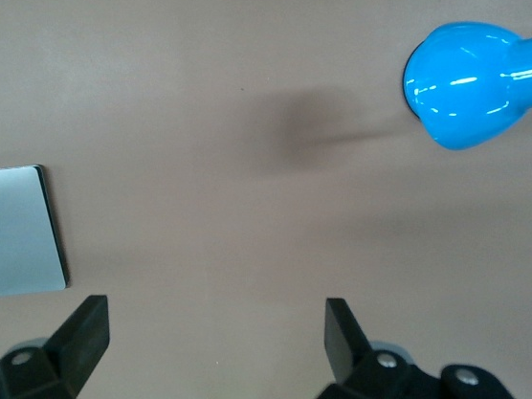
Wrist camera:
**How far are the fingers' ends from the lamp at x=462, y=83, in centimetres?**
about 28.6 centimeters

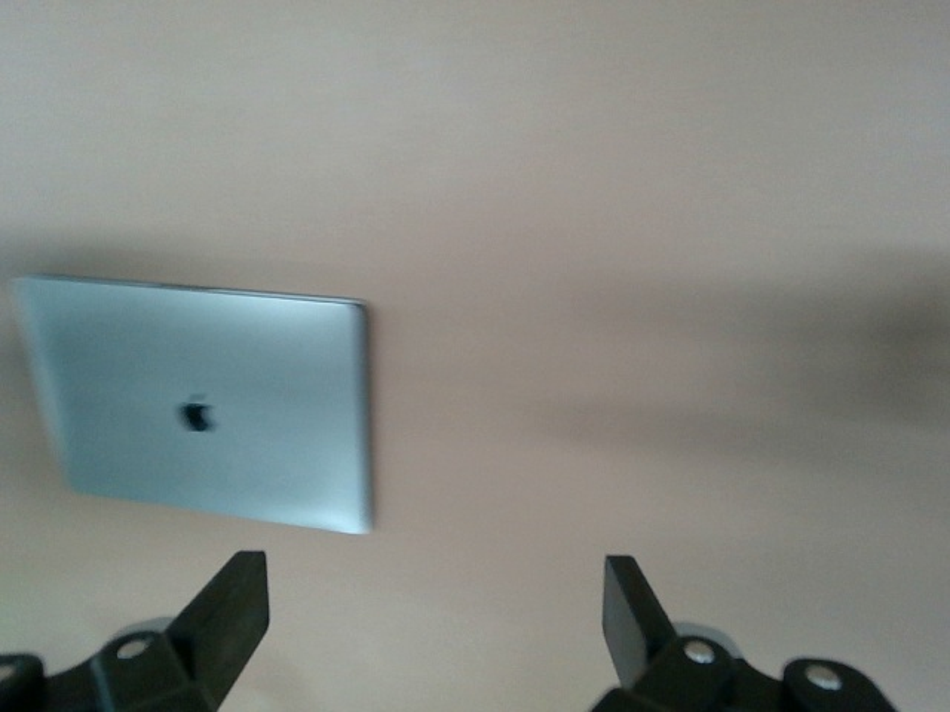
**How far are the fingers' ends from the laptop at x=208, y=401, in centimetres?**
about 39.5 centimeters

